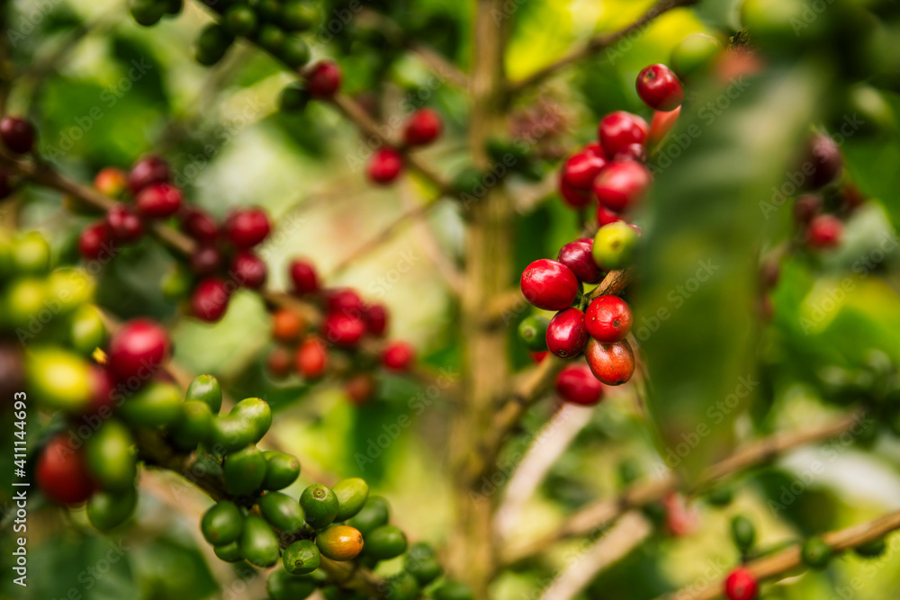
(1) Tell me how wide the green coffee cherry at (112,455) is.
Solution: Approximately 1 centimeter.
(2) Determine whether the red coffee cherry at (63,472) is narrower than 3 centimeters. (Y/N)
Solution: Y
(3) What depth would a depth sensor at the camera report for the green coffee cherry at (112,455)?
Solution: It's roughly 19 centimeters from the lens.
